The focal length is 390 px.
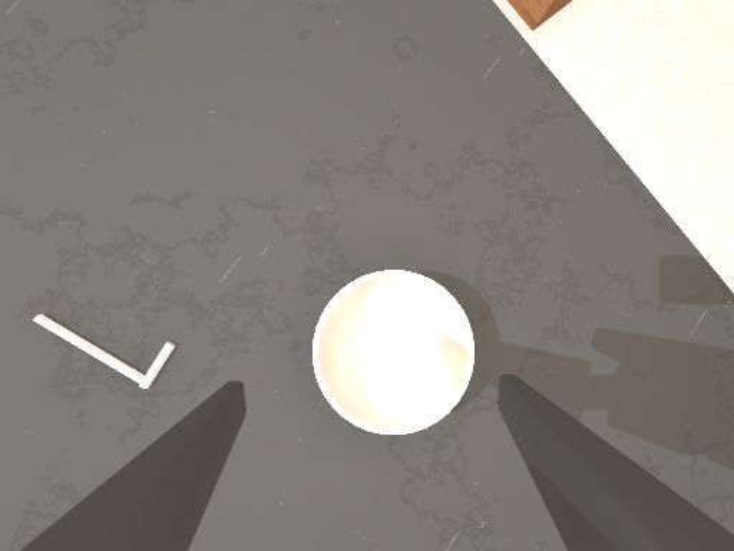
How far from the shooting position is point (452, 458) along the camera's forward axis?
0.233 meters

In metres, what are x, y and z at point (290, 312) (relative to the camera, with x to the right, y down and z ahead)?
(-0.046, 0.022, 0.234)

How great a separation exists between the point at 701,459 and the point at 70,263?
0.399 m

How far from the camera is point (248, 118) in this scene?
24.0 centimetres

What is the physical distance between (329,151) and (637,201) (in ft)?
0.653

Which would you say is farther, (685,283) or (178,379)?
(685,283)

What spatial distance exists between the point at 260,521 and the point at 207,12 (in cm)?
30.8

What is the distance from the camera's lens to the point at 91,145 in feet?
0.767

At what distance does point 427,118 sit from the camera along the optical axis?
24.7cm

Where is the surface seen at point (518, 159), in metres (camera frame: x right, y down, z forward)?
(0.096, -0.073, 0.248)

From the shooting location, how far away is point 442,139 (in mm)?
246

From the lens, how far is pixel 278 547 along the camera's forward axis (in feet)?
0.736

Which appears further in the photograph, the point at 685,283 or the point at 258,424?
the point at 685,283

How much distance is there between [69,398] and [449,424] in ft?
0.724

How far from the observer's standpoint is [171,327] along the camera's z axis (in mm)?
229

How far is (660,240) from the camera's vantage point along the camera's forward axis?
0.819 feet
